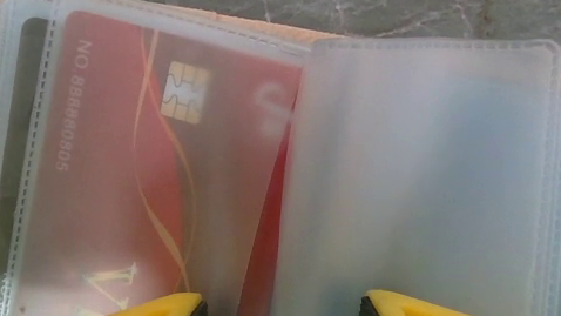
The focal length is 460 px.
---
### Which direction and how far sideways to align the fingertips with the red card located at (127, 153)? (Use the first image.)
The lateral offset of the red card located at (127, 153) from the gripper fingertips is 3.2 cm left.

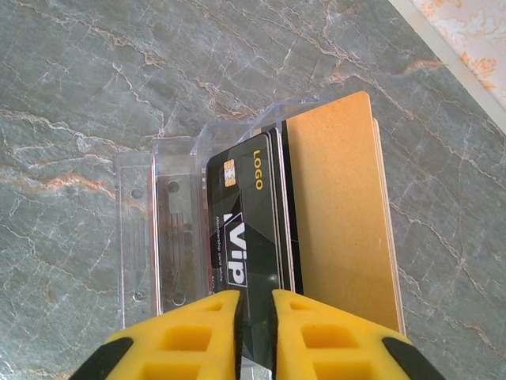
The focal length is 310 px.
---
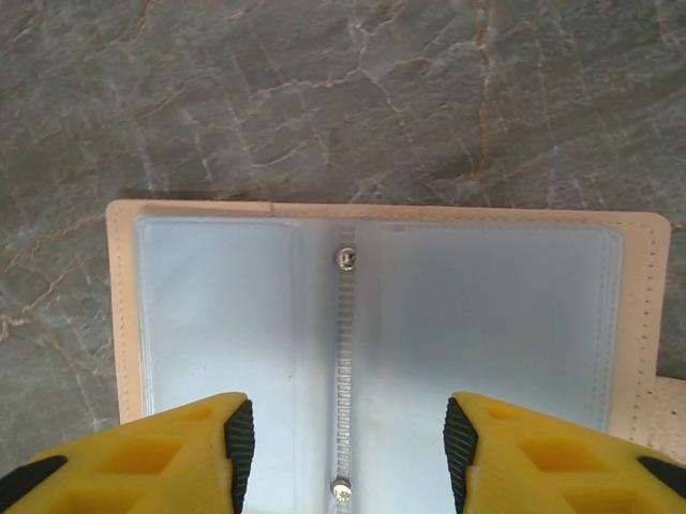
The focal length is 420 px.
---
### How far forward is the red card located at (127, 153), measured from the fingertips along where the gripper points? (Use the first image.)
The red card located at (127, 153) lies ahead of the gripper tips, along the gripper axis, by 1.3 cm.

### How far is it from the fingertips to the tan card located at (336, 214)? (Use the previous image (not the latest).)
The gap between the jaw tips and the tan card located at (336, 214) is about 3.6 cm.

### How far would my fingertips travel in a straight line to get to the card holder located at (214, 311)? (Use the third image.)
The card holder located at (214, 311) sits 5.5 cm from the gripper's fingertips.

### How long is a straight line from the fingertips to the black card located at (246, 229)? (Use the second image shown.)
Distance from the fingertips to the black card located at (246, 229): 3.0 cm.

